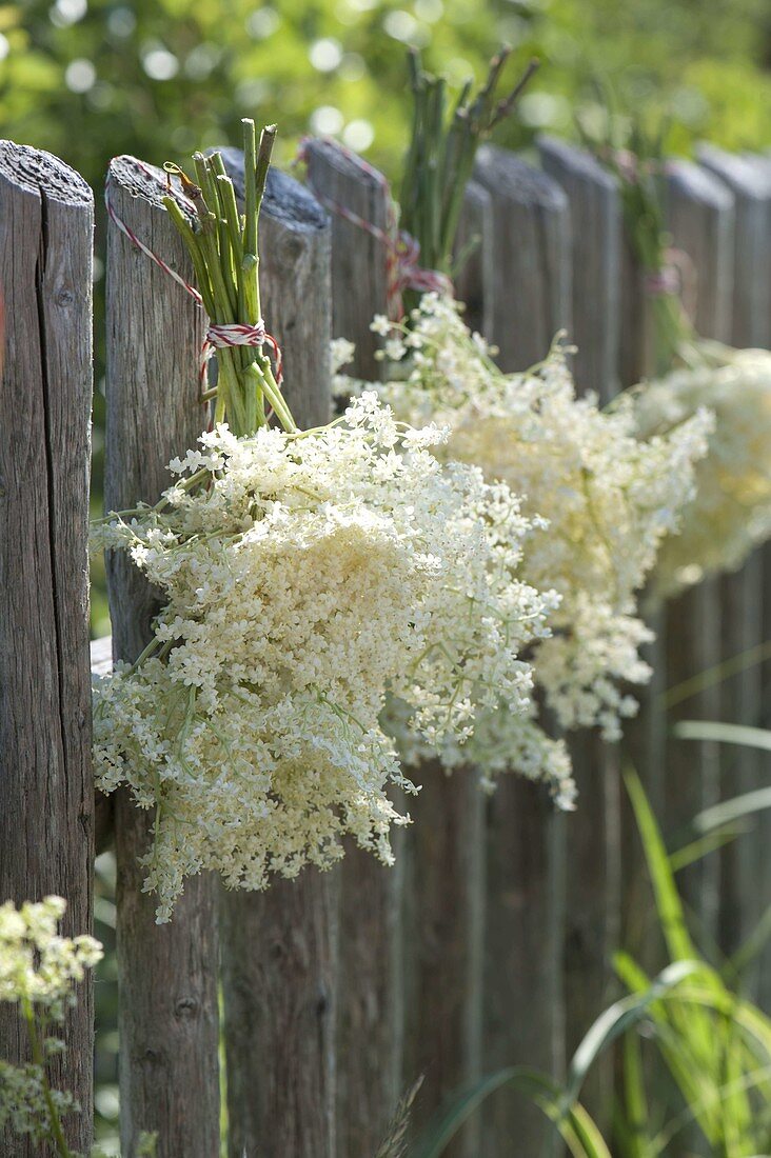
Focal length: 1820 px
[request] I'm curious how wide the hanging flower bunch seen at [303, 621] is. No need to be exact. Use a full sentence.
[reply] The span of the hanging flower bunch seen at [303, 621] from edge to edge is 9 inches.
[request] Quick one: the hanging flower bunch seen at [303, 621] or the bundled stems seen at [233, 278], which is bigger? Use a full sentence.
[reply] Of the two objects, the hanging flower bunch seen at [303, 621] and the bundled stems seen at [233, 278], the larger is the hanging flower bunch.
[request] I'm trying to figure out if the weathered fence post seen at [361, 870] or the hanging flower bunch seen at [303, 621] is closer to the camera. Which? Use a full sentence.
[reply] The weathered fence post seen at [361, 870] and the hanging flower bunch seen at [303, 621] differ in depth, and the closer of them is the hanging flower bunch.
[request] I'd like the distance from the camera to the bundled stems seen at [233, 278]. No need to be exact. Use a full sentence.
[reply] The estimated depth of the bundled stems seen at [233, 278] from the camera is 39 inches.
